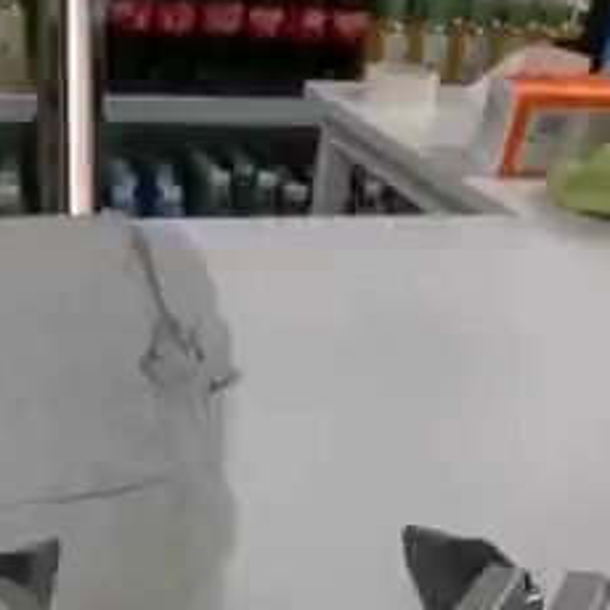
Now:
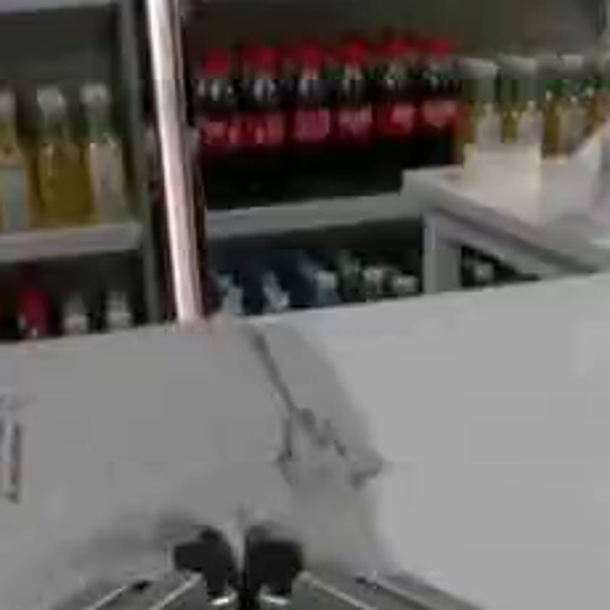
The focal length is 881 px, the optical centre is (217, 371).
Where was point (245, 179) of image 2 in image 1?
[148, 63]
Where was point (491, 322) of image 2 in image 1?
[362, 250]
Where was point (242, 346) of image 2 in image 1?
[124, 247]
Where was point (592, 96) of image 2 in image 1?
[498, 29]
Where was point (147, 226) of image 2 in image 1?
[45, 100]
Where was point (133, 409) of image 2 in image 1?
[15, 300]
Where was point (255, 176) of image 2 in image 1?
[159, 62]
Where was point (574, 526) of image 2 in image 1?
[397, 449]
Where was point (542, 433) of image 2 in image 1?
[387, 363]
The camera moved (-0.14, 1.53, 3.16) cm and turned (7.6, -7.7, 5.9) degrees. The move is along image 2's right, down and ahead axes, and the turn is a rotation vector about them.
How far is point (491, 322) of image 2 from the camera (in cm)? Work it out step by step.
Same point in image 1: (362, 250)
Lens distortion: small
Corrected for the turn = (362, 250) rotated by (-7.6, 7.7, -5.9) degrees = (477, 345)
Parallax in y = 345 - 322 = 23 px
Pixels from centre = 345 - 371 = -26 px
Depth = (focal length × move down - pixels from centre × move ahead) / parallax = (881 × 1.53 - (-26) × 3.16) / 23 = (1347.93 - (-82.16)) / 23 = 1430.09 / 23 = 62.2 cm
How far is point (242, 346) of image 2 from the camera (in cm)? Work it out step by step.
Same point in image 1: (124, 247)
Lens distortion: small
Corrected for the turn = (124, 247) rotated by (-7.6, 7.7, -5.9) degrees = (237, 369)
Parallax in y = 369 - 346 = 23 px
Pixels from centre = 369 - 371 = -2 px
Depth = (focal length × move down - pixels from centre × move ahead) / parallax = (881 × 1.53 - (-2) × 3.16) / 23 = (1347.93 - (-6.32)) / 23 = 1354.25 / 23 = 58.9 cm
